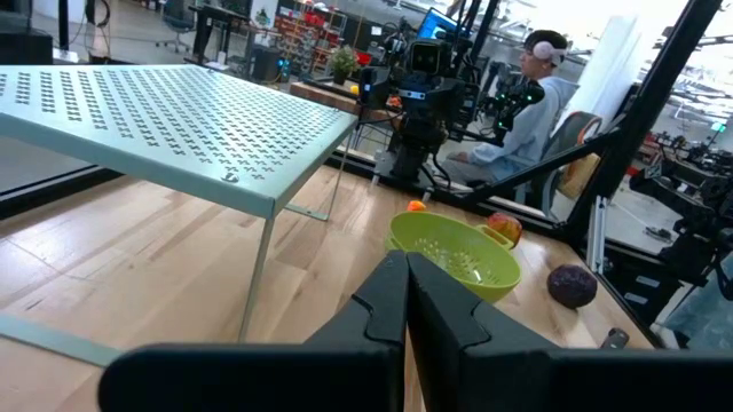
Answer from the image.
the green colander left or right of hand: right
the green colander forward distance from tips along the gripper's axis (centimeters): 31.8
